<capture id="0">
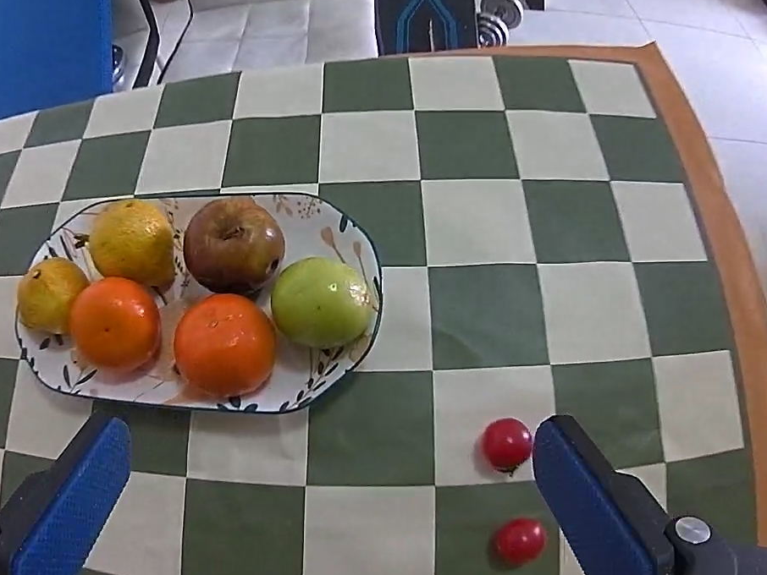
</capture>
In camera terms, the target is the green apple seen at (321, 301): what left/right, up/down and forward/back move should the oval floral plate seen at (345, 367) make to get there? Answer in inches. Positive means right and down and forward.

(-0.6, -1.6, -0.5)

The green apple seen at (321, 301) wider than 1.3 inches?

Yes

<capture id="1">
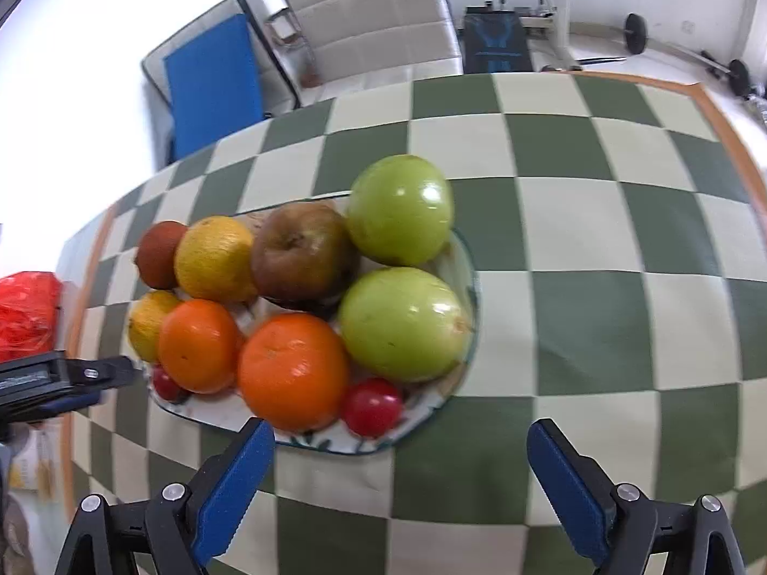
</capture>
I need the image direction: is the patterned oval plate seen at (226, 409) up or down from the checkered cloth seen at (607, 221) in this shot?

down

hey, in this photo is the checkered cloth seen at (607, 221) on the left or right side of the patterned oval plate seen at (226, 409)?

right

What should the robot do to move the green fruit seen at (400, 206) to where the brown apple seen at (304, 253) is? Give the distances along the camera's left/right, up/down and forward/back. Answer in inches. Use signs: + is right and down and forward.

(-1.9, 0.7, 0.6)

